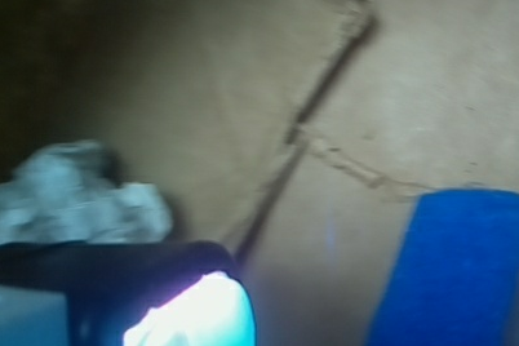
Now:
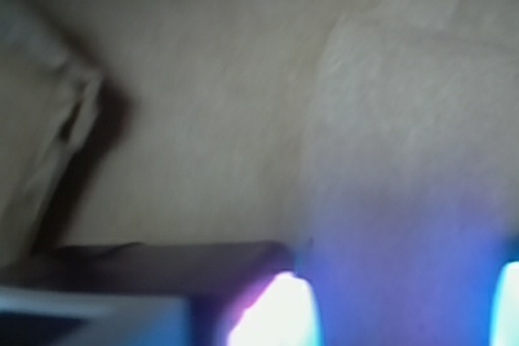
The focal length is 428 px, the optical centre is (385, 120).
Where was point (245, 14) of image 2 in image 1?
out of view
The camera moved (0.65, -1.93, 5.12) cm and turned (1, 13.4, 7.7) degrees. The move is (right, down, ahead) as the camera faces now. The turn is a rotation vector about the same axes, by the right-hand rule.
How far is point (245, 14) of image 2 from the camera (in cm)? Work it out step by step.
Same point in image 1: out of view, so can't triangulate
Depth ≈ 6.2 cm
